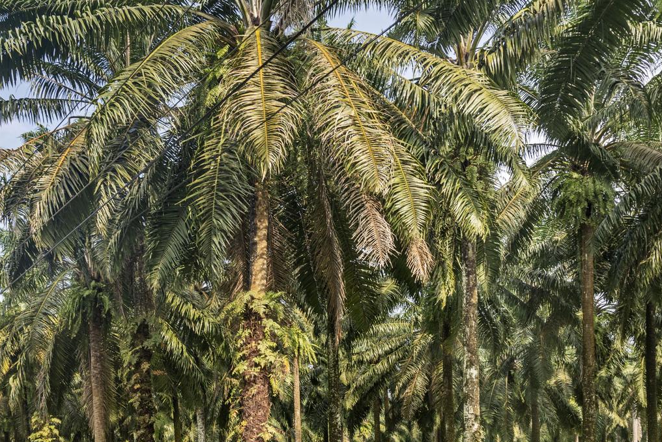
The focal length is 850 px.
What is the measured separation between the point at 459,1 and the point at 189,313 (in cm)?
1458

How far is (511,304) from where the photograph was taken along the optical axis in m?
34.6

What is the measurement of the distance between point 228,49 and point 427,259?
5957mm

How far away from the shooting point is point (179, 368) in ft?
96.8

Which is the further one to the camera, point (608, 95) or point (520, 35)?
point (608, 95)

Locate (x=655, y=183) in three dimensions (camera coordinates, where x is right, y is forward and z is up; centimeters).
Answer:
(872, 2372, 98)

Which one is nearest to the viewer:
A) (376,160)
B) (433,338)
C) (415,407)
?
(376,160)

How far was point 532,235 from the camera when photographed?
1096 inches

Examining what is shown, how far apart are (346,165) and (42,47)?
7.40 m

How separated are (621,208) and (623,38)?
38.3 feet

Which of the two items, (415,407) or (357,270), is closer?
(357,270)

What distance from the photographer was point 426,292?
88.7 ft

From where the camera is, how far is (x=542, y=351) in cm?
3377

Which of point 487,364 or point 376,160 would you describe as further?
point 487,364

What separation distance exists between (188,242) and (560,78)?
9424 mm

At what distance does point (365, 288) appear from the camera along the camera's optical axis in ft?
67.6

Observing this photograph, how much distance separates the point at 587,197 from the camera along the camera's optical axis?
23529 mm

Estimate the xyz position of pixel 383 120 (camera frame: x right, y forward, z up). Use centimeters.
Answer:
(100, 1681, 193)

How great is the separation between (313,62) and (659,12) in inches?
244

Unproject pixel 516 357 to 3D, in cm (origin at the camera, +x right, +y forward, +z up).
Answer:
(815, 3798, -605)

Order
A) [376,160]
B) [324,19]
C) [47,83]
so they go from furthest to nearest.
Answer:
[47,83], [324,19], [376,160]

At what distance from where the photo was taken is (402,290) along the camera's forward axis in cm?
2532

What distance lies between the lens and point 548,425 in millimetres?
44245
